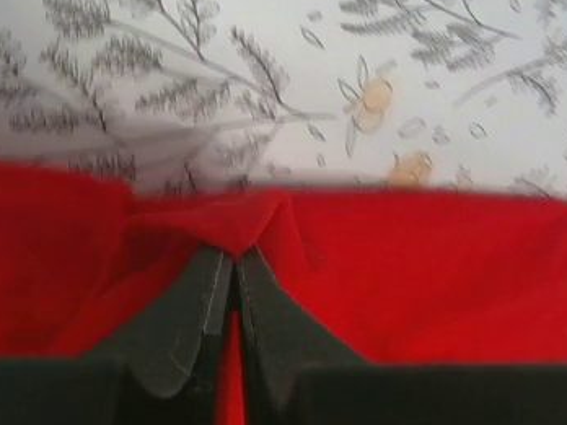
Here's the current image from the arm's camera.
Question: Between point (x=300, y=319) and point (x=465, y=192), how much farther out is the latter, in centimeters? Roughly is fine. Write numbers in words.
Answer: Fifteen centimetres

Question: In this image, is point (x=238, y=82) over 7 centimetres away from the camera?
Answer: Yes

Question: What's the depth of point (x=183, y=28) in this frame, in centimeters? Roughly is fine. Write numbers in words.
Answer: Fifteen centimetres

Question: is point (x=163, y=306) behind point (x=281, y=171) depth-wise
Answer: No

